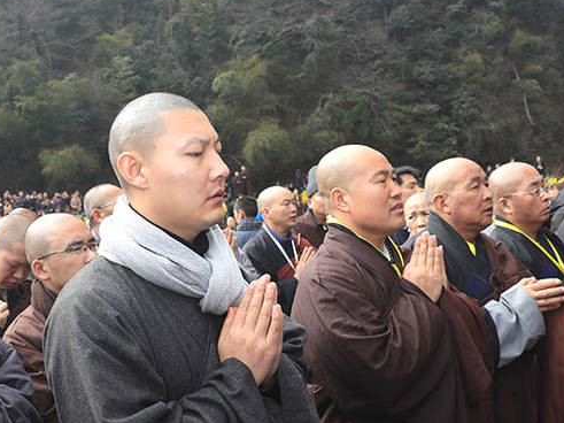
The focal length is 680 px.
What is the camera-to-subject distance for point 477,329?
265cm

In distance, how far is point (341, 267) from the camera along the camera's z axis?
8.31 ft

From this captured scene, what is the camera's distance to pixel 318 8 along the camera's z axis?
32.6 meters

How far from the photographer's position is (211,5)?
3310cm

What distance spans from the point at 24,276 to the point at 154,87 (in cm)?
3059

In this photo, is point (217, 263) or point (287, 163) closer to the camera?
point (217, 263)

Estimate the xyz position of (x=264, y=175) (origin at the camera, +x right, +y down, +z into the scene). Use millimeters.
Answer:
(-770, -1615, 30217)

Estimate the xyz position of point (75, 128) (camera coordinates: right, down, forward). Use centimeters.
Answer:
(-986, -398, 3232)

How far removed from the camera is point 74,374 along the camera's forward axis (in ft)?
5.12

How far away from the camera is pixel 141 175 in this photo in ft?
5.74

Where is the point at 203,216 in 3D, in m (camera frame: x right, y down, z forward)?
(-0.20, 0.01, 1.73)

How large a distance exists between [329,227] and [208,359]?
124cm

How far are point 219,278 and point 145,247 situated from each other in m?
0.20

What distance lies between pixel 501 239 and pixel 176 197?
2259 millimetres

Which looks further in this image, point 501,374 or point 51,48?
point 51,48

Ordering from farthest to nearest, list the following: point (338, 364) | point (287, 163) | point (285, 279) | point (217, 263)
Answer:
point (287, 163)
point (285, 279)
point (338, 364)
point (217, 263)

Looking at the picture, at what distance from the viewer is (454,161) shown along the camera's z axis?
10.7 ft

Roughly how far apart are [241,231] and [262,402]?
5.20m

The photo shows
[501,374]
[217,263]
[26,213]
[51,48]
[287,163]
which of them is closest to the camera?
[217,263]

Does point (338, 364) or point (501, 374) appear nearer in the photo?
point (338, 364)

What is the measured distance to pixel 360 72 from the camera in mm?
31213

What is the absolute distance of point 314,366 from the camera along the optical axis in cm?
248

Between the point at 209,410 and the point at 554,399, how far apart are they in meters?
1.91
